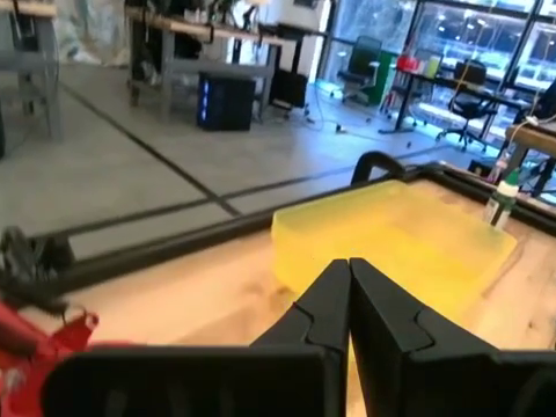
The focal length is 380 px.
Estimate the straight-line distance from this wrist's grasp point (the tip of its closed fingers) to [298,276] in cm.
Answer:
26.8

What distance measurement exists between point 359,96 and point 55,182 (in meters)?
4.04

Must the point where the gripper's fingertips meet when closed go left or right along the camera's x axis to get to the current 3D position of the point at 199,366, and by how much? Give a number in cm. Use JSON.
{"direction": "left", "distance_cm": 2.9}

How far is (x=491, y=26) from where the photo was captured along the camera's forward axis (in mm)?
3948

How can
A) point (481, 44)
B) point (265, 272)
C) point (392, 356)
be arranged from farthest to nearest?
1. point (481, 44)
2. point (265, 272)
3. point (392, 356)

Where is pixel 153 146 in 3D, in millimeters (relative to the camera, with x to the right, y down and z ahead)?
(-955, -480, 3017)

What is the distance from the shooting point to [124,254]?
37.5 centimetres

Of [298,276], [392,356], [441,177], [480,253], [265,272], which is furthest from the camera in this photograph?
[441,177]

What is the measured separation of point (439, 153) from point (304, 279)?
4.11 m

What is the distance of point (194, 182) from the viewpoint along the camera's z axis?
2577 millimetres

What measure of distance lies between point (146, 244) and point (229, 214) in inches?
73.47

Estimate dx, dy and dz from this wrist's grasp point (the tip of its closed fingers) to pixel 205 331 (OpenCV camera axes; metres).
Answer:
(-0.081, 0.083, 0.212)

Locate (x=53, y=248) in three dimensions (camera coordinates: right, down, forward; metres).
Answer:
(-0.190, 0.034, 0.338)

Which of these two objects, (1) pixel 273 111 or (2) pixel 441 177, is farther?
(1) pixel 273 111

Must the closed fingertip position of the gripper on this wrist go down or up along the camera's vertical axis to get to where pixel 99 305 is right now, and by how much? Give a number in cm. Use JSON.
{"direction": "down", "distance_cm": 6.2}

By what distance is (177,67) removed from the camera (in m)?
3.62

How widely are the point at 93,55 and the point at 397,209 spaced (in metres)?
5.51

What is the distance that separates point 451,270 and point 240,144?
309.2cm

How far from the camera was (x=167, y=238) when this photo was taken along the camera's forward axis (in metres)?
0.41

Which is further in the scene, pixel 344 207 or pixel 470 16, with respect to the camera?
pixel 470 16

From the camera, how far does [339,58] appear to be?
208.50 inches

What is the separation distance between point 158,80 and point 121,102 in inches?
18.27

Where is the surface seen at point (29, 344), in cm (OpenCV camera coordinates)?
(-11.0, 6.0, 17.6)

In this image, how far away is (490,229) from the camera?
1.481 feet

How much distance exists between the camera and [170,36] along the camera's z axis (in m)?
3.50

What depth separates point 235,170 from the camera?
9.405 feet
